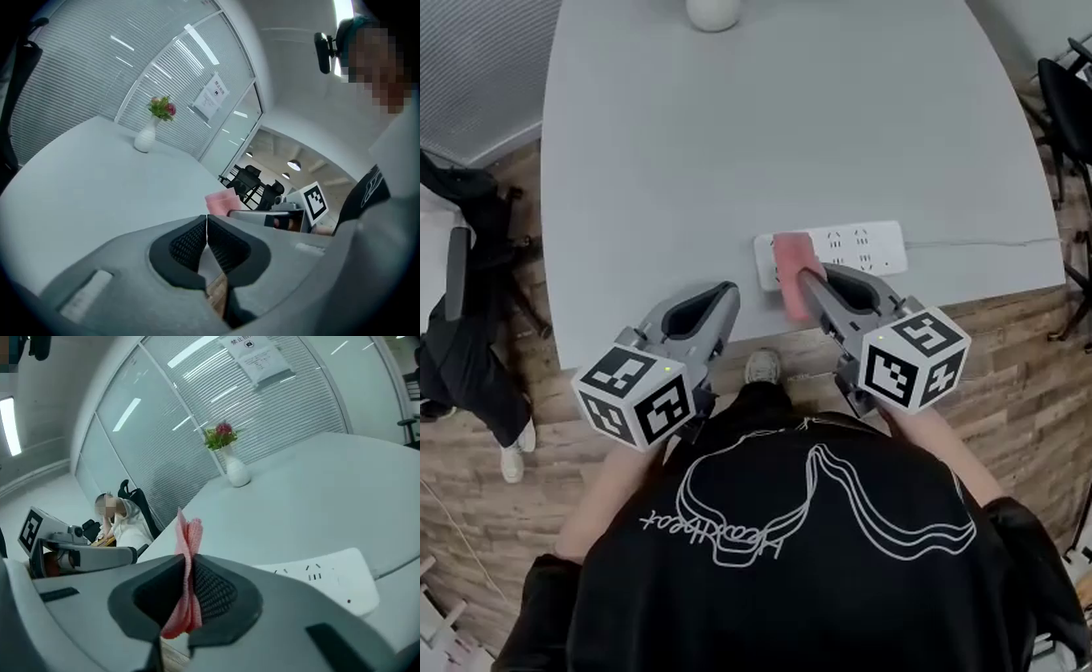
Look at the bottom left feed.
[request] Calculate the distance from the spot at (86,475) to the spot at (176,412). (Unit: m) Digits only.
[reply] 2.762
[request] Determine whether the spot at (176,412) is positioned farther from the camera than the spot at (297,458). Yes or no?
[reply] Yes.
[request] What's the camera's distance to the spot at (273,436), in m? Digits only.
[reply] 0.806
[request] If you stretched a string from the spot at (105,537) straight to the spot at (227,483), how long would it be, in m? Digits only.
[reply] 1.490
